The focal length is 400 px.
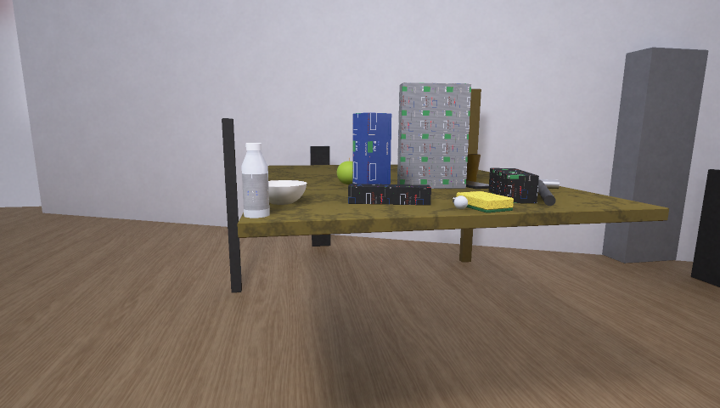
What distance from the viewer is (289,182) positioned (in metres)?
0.98

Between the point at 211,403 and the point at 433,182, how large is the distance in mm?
1070

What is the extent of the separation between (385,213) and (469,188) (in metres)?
0.47

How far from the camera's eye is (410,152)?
1.16m

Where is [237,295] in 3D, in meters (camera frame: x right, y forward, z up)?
(-0.705, 2.272, -0.525)

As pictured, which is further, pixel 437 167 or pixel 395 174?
pixel 395 174

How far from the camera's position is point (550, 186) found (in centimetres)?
119.0

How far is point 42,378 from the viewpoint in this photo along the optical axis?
1.50m

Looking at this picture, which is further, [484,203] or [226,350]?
[226,350]

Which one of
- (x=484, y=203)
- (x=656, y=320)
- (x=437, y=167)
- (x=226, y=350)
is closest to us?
(x=484, y=203)

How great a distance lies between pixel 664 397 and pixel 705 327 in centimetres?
78.5

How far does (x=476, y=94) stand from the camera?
104.75 inches

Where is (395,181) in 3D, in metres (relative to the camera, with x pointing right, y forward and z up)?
(0.120, 1.350, 0.077)

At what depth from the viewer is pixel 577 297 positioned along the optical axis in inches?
89.11

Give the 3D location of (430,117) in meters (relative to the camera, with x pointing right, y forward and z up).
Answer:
(0.205, 1.143, 0.249)

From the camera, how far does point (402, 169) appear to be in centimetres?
116.4

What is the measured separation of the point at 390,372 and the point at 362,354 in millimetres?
164

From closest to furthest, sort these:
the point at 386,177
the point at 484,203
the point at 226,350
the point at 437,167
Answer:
the point at 484,203, the point at 386,177, the point at 437,167, the point at 226,350

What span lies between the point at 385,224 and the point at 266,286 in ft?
5.91

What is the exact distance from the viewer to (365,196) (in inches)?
36.26

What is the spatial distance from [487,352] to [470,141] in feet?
4.87

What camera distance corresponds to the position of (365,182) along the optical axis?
98.0cm

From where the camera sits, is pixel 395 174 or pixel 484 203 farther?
pixel 395 174
